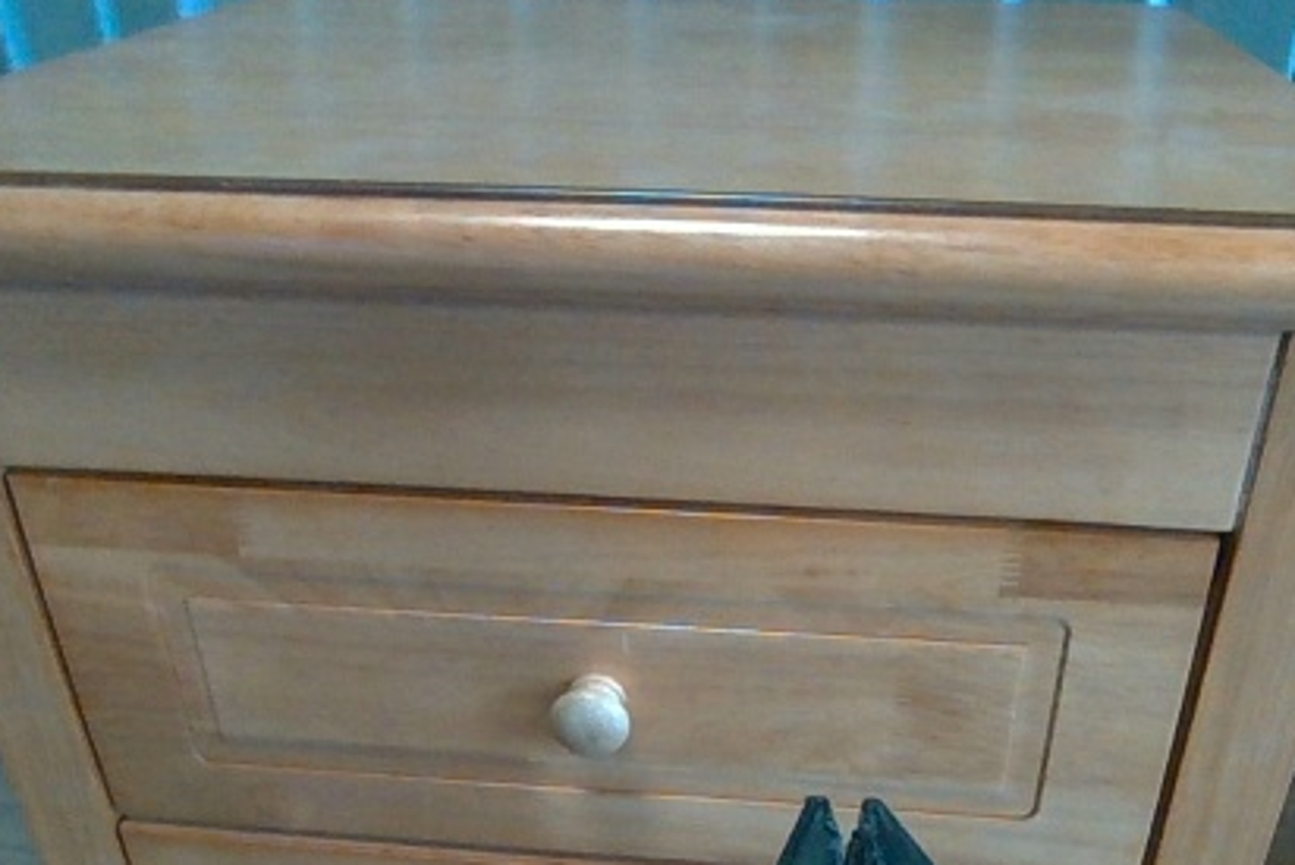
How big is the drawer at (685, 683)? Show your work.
Actual span ≈ 36.5 cm
Endpoints: (60, 643), (1177, 715)
Span in the image = √((1177 − 60)² + (715 − 643)²) = 1119 px
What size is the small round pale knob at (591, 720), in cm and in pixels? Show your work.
Actual span ≈ 2.5 cm
Endpoints: (566, 746), (622, 690)
Span in the image = √((622 − 566)² + (746 − 690)²) = 79 px
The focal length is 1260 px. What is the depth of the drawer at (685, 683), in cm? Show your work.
Distance = focal length × actual span / span in the image = 1260 × 36.5 / 1119 = 41.1 cm
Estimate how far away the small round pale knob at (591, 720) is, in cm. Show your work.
Distance = focal length × actual span / span in the image = 1260 × 2.5 / 79 = 39.9 cm
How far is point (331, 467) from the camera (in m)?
0.37
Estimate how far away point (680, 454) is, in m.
0.35
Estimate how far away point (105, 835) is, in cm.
46.1
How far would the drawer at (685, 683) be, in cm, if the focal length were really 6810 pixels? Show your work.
Distance = focal length × actual span / span in the image = 6810 × 36.5 / 1119 = 222.1 cm
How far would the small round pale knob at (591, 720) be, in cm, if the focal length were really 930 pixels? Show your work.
Distance = focal length × actual span / span in the image = 930 × 2.5 / 79 = 29.4 cm
